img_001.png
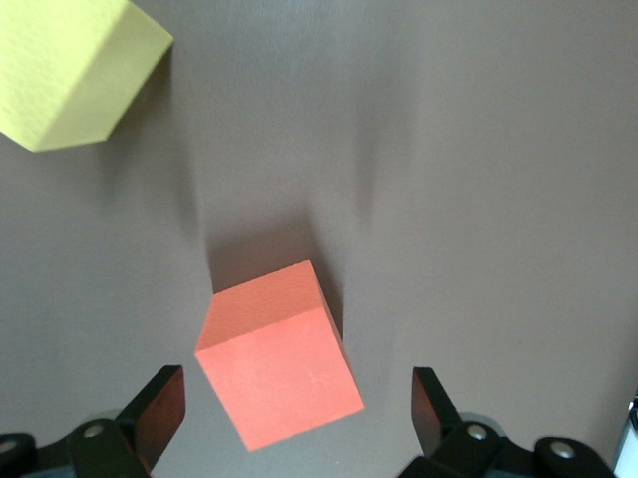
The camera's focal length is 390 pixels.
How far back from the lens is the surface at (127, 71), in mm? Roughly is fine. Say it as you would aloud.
one hundred fifty-three millimetres
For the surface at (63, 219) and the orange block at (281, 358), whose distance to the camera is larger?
the surface at (63, 219)
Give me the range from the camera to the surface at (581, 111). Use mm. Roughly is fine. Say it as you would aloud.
two hundred thirteen millimetres
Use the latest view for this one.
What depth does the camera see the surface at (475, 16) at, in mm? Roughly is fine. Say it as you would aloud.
one hundred ninety-two millimetres
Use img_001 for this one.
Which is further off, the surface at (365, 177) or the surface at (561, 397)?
the surface at (561, 397)
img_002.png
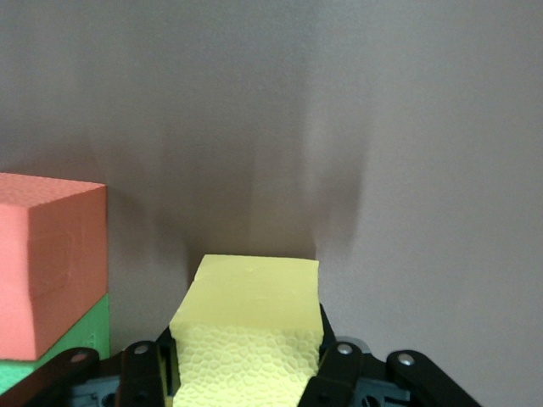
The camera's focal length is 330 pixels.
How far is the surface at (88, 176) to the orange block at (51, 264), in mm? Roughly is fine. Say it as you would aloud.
fifty-six millimetres
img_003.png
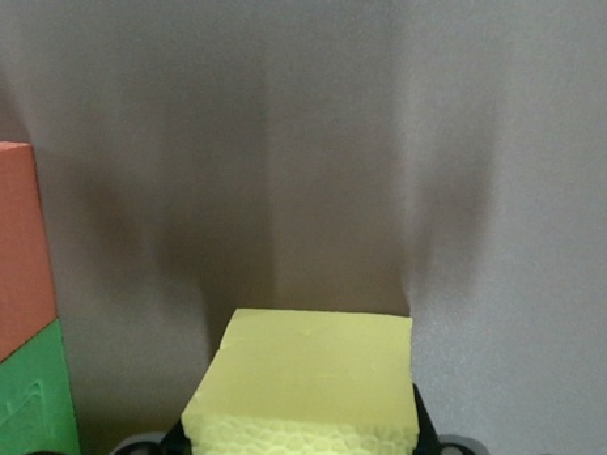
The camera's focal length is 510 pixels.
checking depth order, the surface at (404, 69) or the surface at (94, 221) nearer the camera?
the surface at (404, 69)
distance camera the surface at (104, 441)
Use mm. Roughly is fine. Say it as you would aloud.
one hundred ninety-seven millimetres
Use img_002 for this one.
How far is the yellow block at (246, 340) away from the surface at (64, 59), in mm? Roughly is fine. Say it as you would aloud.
one hundred fifty-five millimetres
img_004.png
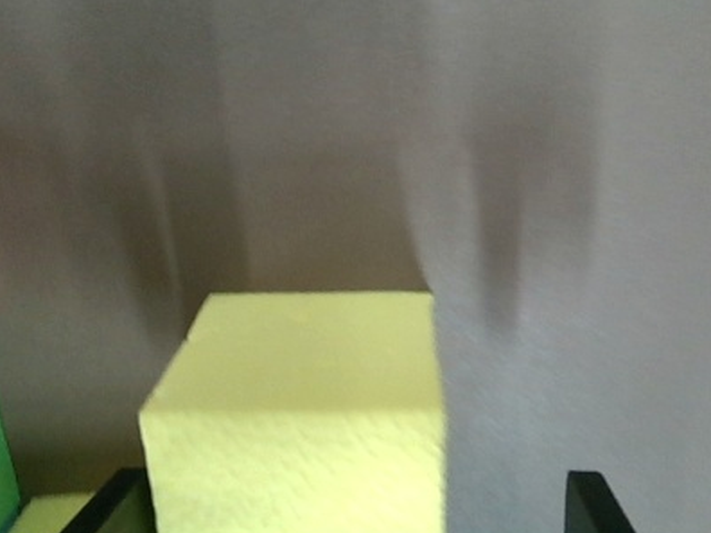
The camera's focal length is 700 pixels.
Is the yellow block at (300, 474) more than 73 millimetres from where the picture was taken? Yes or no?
yes
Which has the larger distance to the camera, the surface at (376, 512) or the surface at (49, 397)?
the surface at (49, 397)
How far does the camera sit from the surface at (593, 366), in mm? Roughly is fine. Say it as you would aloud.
one hundred ninety-three millimetres
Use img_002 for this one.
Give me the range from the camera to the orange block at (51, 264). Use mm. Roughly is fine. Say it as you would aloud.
one hundred twenty-nine millimetres
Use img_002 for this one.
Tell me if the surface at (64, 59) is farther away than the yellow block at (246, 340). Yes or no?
yes
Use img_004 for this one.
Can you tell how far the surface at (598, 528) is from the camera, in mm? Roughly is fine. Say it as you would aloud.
one hundred twenty-three millimetres
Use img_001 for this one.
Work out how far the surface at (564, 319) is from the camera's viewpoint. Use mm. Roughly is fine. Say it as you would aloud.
two hundred fifty-seven millimetres
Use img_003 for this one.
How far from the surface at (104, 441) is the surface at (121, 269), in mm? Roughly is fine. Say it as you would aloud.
seventy-one millimetres
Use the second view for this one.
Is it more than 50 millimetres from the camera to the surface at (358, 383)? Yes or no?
yes
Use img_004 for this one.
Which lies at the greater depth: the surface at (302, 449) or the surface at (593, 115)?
the surface at (593, 115)
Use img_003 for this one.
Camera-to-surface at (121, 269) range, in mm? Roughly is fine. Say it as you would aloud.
one hundred seventy-seven millimetres
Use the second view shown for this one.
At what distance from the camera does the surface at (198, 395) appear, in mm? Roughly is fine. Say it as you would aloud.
one hundred twenty-five millimetres
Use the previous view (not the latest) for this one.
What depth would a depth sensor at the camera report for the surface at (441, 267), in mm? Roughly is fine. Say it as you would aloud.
one hundred sixty-five millimetres
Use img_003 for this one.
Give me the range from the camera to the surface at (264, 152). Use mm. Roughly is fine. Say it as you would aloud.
one hundred sixty-one millimetres
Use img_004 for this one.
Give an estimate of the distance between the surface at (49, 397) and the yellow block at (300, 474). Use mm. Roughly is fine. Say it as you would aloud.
one hundred five millimetres
